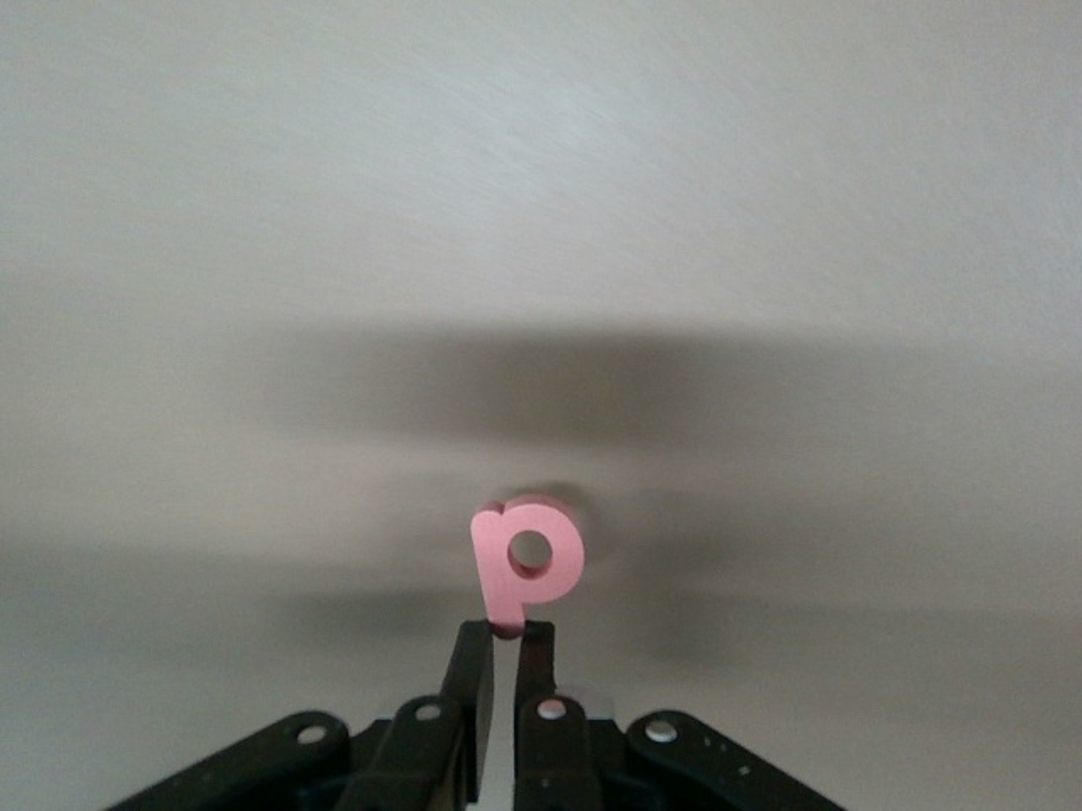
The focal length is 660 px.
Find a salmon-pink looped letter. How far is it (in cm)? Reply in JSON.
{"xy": [513, 587], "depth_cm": 16.7}
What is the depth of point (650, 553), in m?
0.18
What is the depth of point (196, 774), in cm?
9.9
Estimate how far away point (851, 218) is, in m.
0.16
